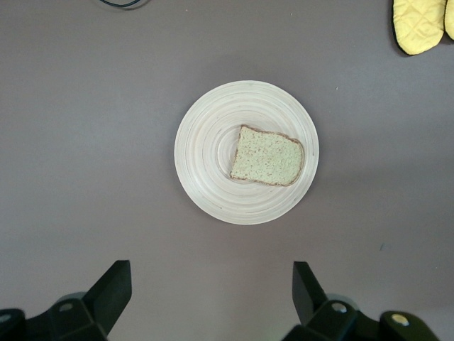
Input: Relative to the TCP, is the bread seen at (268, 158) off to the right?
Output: Yes
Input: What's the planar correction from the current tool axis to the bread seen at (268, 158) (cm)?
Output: Right 9.2 cm, up 5.8 cm
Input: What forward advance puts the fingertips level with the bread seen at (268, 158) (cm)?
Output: 42.2 cm
